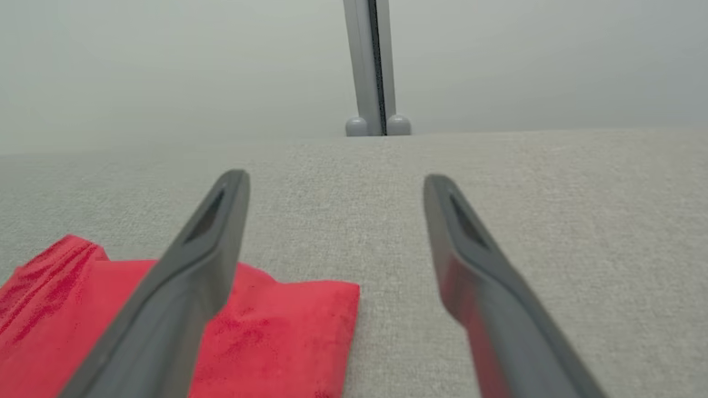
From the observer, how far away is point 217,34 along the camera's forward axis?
700 millimetres

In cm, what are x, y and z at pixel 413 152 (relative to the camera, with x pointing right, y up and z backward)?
(5.6, 4.5, -41.9)

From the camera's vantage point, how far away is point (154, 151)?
19.55 inches

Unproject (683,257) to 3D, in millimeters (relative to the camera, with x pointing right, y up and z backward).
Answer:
(200, -35, -274)

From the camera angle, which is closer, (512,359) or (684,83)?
(512,359)

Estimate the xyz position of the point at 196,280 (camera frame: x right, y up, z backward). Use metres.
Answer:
(-0.027, -0.014, -0.078)

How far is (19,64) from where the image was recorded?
80.1 centimetres

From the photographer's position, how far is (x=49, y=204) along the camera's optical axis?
414 millimetres

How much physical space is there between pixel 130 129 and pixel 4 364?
71.4 cm

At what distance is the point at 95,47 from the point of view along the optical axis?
75.1cm

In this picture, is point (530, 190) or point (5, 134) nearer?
point (530, 190)

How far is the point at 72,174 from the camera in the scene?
46.6 centimetres

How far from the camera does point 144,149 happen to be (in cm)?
50.5

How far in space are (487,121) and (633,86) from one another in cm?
21.1

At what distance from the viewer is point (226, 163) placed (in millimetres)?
441

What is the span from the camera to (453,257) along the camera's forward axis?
0.084m

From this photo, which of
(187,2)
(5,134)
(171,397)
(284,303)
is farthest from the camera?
(5,134)

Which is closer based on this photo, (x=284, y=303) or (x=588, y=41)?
(x=284, y=303)

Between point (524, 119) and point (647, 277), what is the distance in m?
0.481

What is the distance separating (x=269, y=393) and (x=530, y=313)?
15.9 centimetres

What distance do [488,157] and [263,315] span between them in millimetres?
252

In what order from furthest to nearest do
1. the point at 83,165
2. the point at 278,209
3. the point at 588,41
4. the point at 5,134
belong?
the point at 5,134, the point at 588,41, the point at 83,165, the point at 278,209

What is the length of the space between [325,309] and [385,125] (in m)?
0.554
